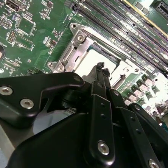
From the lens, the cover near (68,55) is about 17.9 cm away.
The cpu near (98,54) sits 17.5 cm from the camera.
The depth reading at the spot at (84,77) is 13.4 cm.
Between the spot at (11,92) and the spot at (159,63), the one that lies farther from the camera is the spot at (159,63).
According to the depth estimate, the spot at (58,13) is 16.1 cm from the camera.
